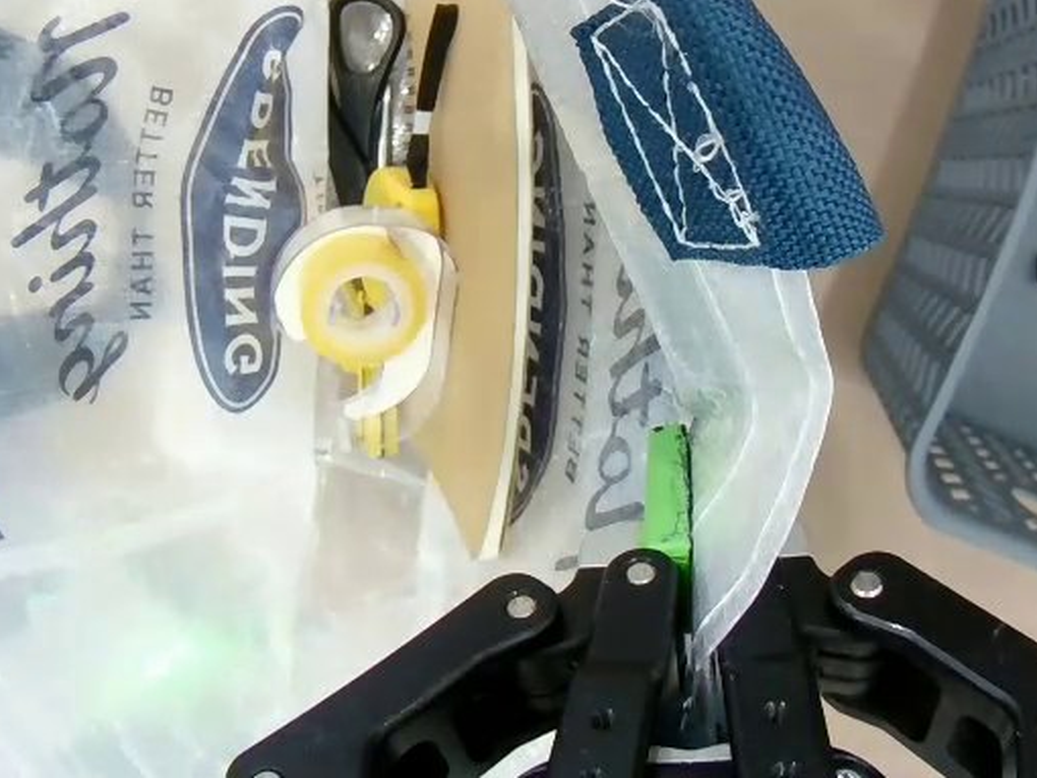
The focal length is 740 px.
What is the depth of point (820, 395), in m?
0.109
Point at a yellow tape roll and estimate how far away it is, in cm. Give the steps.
Location: (352, 340)
Edges: (363, 234), (363, 368)
Size in pixels = 368 - 234 = 134 px
Actual size ≈ 3.9 cm
Distance = focal length * actual size / size in pixels = 740 * 3.9 / 134 = 21.5 cm
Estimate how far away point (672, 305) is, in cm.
12.4
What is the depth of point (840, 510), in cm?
32.8
